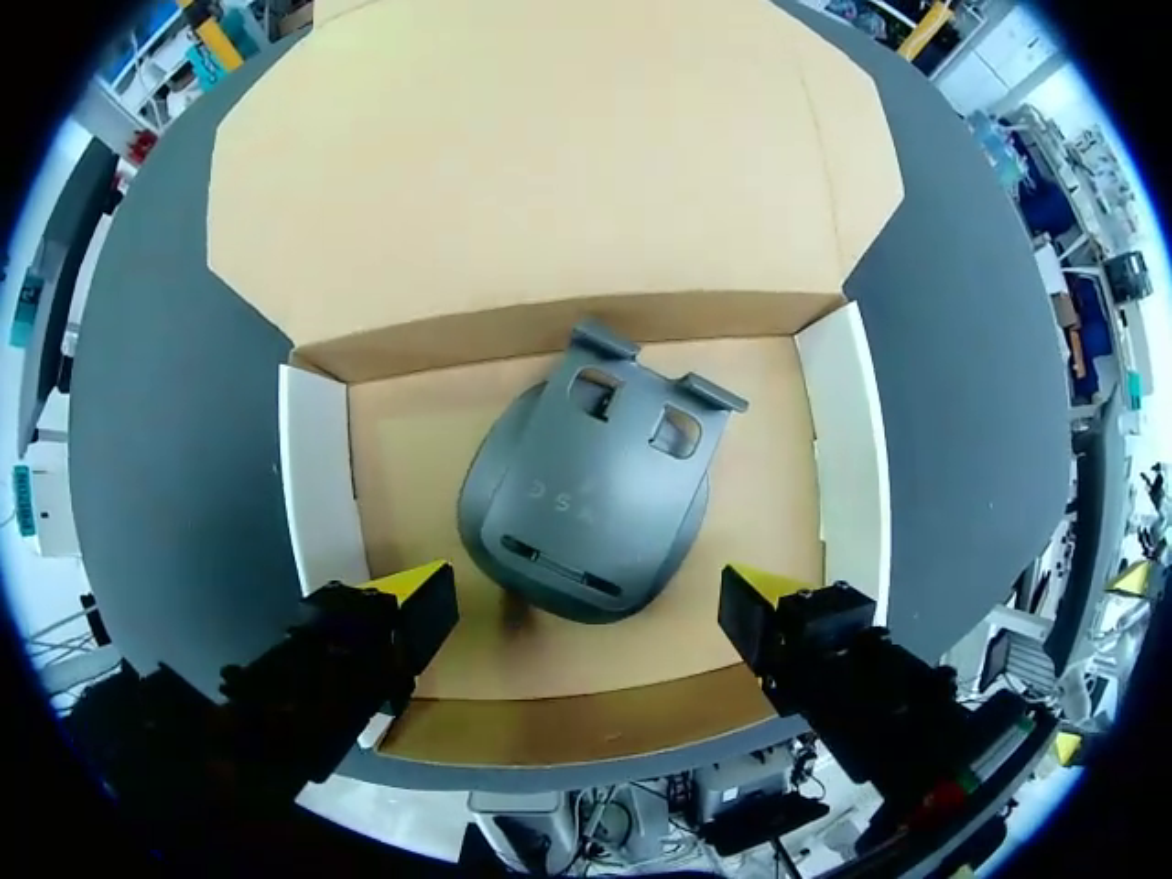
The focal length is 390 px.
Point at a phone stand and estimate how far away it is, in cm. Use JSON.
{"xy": [583, 491], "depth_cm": 11.5}
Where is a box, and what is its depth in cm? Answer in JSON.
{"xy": [533, 202], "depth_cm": 8.8}
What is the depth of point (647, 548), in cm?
11.4
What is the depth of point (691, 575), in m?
0.13
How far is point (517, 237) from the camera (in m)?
0.09
